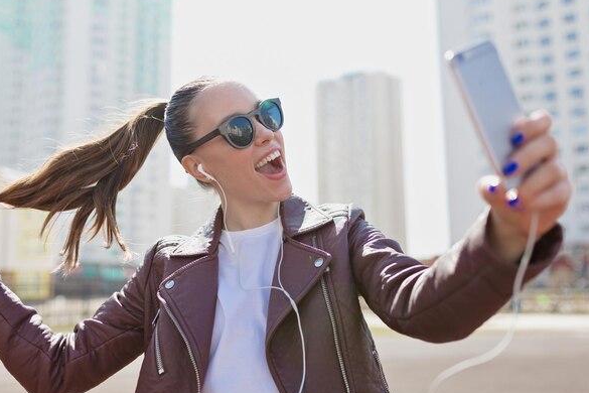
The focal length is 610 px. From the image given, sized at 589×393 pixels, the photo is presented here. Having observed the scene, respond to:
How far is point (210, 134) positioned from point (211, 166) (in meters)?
0.13

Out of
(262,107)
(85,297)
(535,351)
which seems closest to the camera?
(262,107)

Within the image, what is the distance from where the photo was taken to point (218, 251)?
7.05ft

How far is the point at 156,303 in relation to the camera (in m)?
2.16

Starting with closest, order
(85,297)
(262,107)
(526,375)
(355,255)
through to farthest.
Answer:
(355,255) < (262,107) < (526,375) < (85,297)

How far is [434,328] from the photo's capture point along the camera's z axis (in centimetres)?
139

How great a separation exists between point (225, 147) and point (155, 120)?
0.59 meters

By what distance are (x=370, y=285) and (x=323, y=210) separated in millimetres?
430

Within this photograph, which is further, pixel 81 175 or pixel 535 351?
pixel 535 351

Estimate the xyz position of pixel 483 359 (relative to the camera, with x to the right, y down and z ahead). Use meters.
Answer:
(0.44, 0.38, 1.40)

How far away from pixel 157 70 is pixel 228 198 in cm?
7782

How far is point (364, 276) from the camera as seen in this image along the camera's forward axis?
175cm

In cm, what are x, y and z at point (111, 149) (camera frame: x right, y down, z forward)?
(-77, -20, 255)

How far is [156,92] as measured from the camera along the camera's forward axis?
76.7 meters

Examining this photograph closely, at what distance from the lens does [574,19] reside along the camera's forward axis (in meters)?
60.6

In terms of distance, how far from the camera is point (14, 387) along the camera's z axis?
8.36m

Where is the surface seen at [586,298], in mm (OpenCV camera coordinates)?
(16844, 5896, 35020)

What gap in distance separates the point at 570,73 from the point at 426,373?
58.4 m

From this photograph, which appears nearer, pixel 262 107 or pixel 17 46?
pixel 262 107

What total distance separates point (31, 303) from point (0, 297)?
3585 centimetres

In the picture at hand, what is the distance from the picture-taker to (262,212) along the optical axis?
2160 mm

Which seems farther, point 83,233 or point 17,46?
point 17,46

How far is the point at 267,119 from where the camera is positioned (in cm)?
216
